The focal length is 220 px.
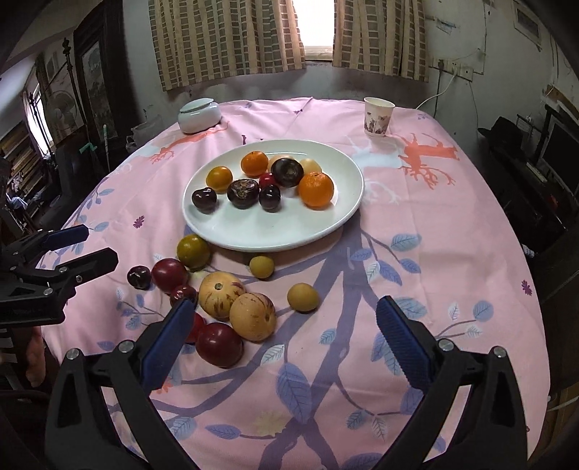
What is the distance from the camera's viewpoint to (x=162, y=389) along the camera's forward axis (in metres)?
0.148

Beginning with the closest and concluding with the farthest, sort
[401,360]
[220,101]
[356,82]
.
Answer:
[401,360], [356,82], [220,101]

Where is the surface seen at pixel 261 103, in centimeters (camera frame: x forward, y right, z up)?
(67.9, -8.8, 46.4)

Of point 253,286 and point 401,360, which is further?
point 253,286

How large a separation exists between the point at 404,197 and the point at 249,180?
230mm

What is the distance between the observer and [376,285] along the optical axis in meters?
0.212

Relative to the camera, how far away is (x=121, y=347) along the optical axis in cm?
5.9

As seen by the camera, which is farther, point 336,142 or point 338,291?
point 336,142

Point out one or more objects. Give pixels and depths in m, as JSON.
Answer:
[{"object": "lidded pale ceramic jar", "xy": [198, 115], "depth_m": 0.540}, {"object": "white plate", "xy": [274, 231], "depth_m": 0.270}, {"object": "paper cup", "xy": [377, 116], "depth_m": 0.409}]

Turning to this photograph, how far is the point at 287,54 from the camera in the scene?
32.89 inches

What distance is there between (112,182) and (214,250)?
42.3 centimetres

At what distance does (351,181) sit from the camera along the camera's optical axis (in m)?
0.300

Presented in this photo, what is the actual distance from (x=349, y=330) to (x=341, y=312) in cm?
2.1

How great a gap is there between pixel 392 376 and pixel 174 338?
17.1 cm

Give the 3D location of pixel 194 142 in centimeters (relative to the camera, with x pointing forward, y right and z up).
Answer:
(51.5, -24.2, 24.7)

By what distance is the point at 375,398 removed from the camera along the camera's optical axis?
137 mm

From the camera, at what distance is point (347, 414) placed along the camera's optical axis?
13.3 centimetres

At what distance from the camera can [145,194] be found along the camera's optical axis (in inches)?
14.65
